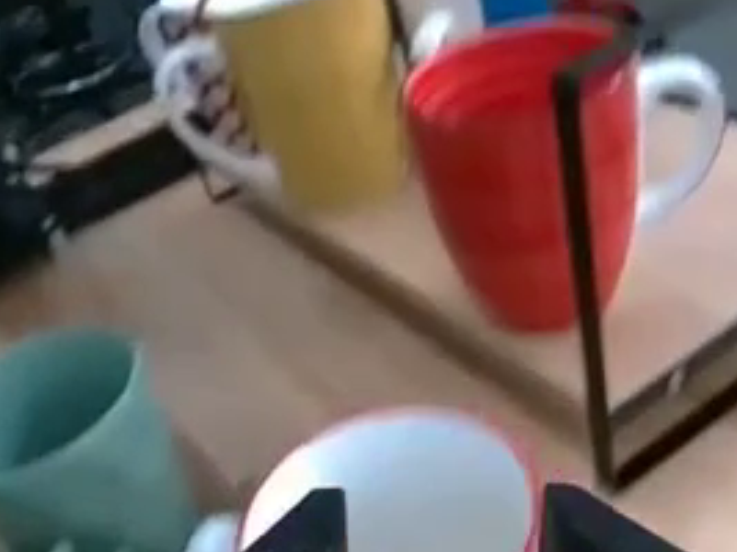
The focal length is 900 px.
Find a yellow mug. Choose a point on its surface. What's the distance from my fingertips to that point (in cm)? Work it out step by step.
Where the fingertips would meet: at (450, 524), depth ≈ 10.9 cm
Yellow mug: at (296, 15), depth ≈ 42.8 cm
Forward = object depth - fingertip depth = 42.8 - 10.9 = 31.9 cm
Right of the fingertips ≈ -4.2 cm
Down from the fingertips ≈ -18.9 cm
Straight-line distance = sqrt(forward^2 + right^2 + down^2) = sqrt(31.9^2 + (-4.2)^2 + (-18.9)^2) = 37.3 cm
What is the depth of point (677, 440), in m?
0.372
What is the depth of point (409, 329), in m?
0.479
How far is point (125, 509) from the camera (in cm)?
34.0
